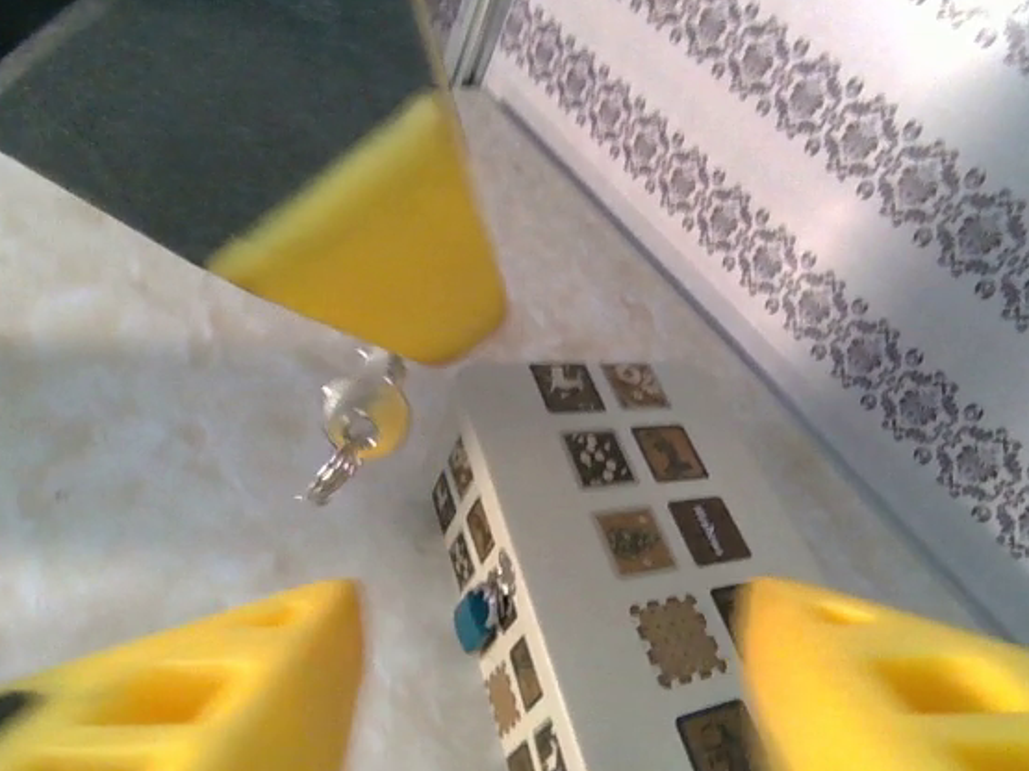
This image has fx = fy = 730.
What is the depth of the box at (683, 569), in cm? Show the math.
True span ≈ 20.1 cm
Edge pixels: (453, 569), (818, 569)
Apparent span = 818 - 453 = 365 px
Distance from the camera = focal length × true span / apparent span = 730 × 20.1 / 365 = 40.2 cm
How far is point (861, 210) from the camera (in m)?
0.599
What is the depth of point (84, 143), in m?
0.084
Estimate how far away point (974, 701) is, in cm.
6.8
